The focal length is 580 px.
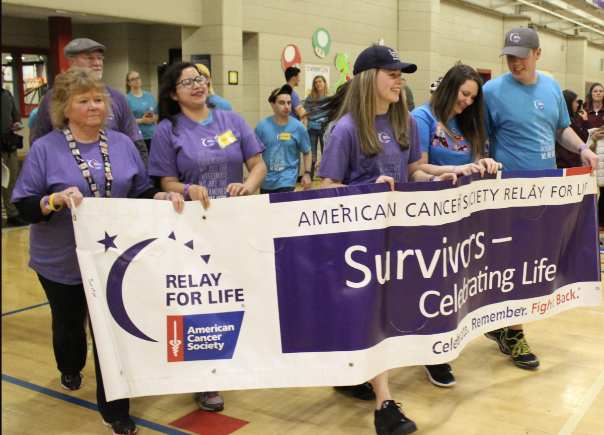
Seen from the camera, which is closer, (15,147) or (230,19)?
(15,147)

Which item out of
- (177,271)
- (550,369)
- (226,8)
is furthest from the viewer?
(226,8)

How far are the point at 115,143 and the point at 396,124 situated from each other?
1.20 meters

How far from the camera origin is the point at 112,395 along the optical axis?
7.09 feet

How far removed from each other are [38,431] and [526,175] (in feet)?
8.04

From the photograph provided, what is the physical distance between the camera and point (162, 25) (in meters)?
10.1

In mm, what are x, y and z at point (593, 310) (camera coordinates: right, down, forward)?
(1966, 624, 3914)

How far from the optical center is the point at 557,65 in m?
21.2

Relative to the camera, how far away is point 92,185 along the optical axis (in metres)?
2.31

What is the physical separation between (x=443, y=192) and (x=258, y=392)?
1.27 m

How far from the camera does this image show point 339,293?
2.20 metres

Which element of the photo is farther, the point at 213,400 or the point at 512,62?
the point at 512,62

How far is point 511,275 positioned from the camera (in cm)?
278

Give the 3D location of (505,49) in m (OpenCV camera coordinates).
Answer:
(1.04, -0.86, 2.99)

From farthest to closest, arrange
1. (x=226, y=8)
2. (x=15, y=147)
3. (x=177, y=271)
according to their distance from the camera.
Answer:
1. (x=226, y=8)
2. (x=15, y=147)
3. (x=177, y=271)

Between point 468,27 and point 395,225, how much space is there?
14.4m

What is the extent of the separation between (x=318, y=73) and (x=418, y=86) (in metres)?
3.14

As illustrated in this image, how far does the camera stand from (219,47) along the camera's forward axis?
872 cm

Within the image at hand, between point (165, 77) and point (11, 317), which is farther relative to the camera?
point (11, 317)

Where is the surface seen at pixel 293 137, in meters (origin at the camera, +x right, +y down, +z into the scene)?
(-0.07, -0.69, 4.98)

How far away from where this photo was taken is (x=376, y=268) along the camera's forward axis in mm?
2215

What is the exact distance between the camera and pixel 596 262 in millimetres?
3023

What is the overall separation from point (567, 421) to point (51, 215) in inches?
88.7
